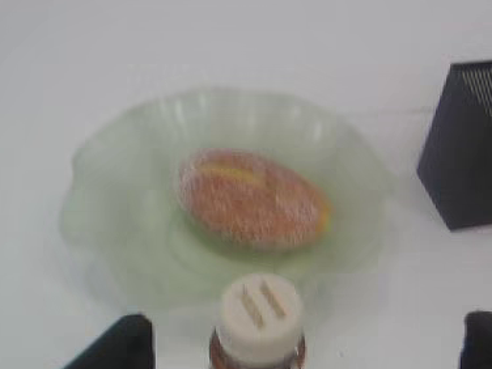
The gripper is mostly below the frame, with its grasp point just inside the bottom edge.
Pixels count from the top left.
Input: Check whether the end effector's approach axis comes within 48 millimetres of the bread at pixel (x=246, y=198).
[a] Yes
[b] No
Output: b
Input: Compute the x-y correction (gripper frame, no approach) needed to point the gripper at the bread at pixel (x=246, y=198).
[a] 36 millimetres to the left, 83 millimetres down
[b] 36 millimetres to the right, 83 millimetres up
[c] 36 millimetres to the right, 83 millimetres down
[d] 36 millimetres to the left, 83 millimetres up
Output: a
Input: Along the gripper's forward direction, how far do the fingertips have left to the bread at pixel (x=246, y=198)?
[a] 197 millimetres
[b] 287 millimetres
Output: b
